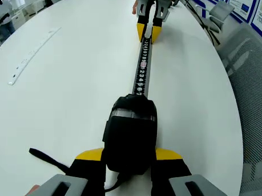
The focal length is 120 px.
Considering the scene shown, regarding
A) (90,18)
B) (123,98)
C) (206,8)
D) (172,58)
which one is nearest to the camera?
(123,98)

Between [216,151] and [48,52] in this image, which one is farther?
[48,52]

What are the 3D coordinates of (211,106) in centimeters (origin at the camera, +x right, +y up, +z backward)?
(16.3, -1.8, -20.6)

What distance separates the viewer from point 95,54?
27.2 centimetres

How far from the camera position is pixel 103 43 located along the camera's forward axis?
29.6 cm

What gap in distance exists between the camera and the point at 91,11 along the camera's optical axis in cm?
46.3

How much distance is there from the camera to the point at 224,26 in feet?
3.86

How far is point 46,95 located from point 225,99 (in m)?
0.40

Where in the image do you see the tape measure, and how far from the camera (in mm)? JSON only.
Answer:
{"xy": [131, 122], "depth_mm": 93}

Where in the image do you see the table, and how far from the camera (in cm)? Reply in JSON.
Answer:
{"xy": [66, 85], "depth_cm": 22.3}

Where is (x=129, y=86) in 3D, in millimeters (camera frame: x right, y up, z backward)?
(-2, 21, -224)

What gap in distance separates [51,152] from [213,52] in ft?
1.58

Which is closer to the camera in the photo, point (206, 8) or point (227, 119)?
point (227, 119)

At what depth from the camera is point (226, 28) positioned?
1.15 m

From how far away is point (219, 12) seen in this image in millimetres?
1151

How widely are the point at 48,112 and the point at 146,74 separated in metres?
0.21

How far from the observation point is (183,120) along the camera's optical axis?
19.2cm

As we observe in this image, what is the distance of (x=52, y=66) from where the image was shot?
0.25 meters

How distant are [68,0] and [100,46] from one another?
39.02 inches
